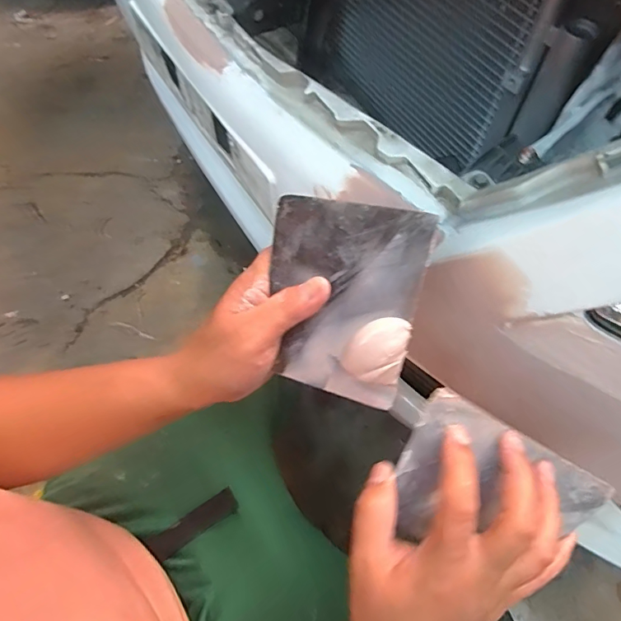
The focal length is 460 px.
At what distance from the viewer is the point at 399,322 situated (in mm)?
298

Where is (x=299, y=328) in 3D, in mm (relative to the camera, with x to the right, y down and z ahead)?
(-6, 12, 317)

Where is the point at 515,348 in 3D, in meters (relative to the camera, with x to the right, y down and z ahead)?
(0.164, 0.030, 0.357)

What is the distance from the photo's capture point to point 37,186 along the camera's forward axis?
1232mm

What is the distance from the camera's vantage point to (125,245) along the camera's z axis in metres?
1.161

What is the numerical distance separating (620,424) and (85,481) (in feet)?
1.765

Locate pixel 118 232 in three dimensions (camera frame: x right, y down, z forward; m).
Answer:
(-0.472, -0.195, 1.181)

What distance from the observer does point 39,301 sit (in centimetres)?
108.1

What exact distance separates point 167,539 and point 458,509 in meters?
0.360

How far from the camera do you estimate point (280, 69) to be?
45.6 cm

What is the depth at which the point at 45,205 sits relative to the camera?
4.017ft

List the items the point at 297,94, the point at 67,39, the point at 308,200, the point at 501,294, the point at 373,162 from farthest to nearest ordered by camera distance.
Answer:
the point at 67,39
the point at 297,94
the point at 373,162
the point at 501,294
the point at 308,200

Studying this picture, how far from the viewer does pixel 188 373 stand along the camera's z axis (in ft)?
1.028

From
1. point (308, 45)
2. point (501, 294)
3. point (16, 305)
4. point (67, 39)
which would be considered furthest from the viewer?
point (67, 39)

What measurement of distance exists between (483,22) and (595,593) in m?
0.934

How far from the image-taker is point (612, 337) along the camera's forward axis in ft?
1.019

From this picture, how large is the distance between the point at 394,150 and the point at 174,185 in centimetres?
100.4

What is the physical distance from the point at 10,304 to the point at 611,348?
3.815ft

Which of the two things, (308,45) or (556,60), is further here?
(308,45)

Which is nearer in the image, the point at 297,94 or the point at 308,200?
the point at 308,200

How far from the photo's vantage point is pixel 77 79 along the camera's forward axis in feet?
4.780

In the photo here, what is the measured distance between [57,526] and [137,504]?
141mm

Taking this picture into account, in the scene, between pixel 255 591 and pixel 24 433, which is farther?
pixel 255 591
